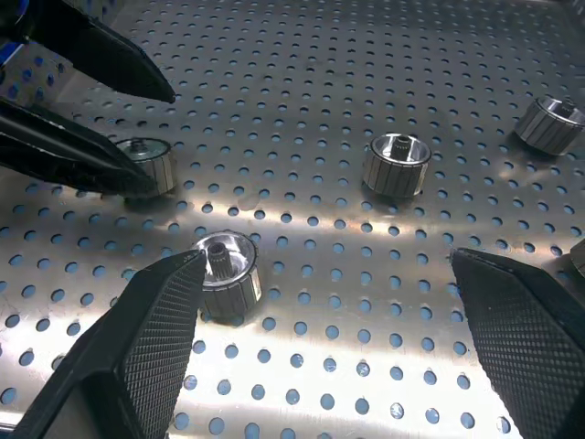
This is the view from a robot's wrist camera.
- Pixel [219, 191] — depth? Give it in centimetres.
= 23.4
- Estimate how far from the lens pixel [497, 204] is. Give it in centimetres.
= 23.9
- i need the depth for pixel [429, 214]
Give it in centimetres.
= 22.9
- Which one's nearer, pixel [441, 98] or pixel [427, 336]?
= pixel [427, 336]
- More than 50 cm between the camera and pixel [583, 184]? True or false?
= False
